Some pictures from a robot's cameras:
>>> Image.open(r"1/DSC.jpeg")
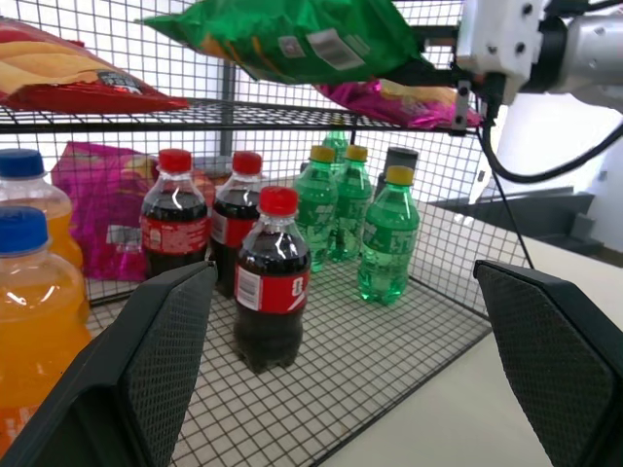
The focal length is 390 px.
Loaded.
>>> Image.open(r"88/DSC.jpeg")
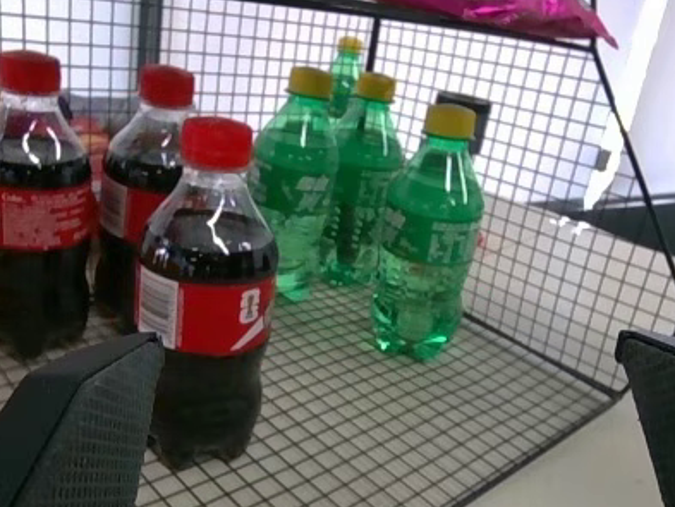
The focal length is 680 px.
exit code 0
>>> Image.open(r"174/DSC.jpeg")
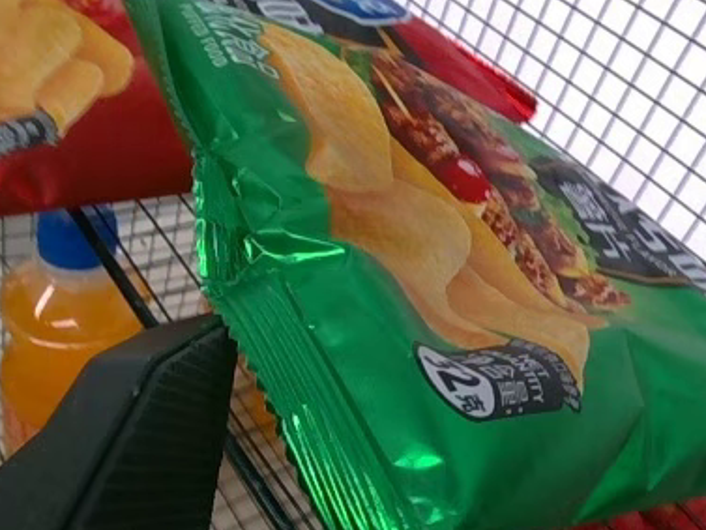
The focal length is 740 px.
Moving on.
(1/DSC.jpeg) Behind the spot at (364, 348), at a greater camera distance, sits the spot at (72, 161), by 9.5 centimeters.
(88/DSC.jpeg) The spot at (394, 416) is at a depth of 37.3 centimeters.
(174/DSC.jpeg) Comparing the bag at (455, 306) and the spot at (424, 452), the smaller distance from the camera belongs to the spot at (424, 452).
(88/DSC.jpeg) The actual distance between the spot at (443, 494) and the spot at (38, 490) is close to 28.3 centimeters.
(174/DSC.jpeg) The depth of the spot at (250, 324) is 9.3 centimeters.
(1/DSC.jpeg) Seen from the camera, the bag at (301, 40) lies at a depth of 25.0 centimeters.
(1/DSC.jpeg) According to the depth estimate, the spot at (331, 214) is 45.7 centimeters from the camera.
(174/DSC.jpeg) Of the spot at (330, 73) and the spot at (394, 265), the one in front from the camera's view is the spot at (394, 265).
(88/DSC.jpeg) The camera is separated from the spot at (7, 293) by 33.5 centimeters.
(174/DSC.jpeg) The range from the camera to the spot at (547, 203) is 15.5 centimeters.
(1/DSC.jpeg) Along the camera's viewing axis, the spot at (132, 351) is 6.1 centimeters out.
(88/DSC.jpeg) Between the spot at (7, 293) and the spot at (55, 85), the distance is 10.6 centimeters.
